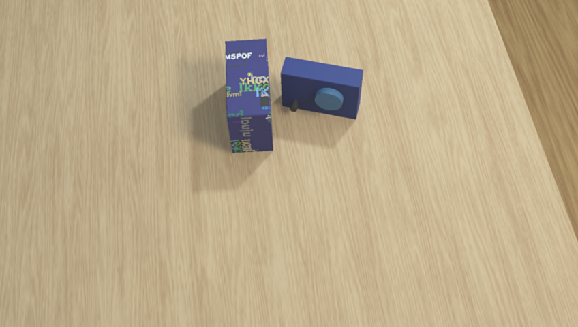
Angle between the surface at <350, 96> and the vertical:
0 degrees
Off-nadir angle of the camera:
31 degrees
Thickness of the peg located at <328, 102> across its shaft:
0.027 m
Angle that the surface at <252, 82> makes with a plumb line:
90 degrees
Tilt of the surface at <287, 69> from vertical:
90 degrees
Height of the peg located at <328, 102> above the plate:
0.007 m
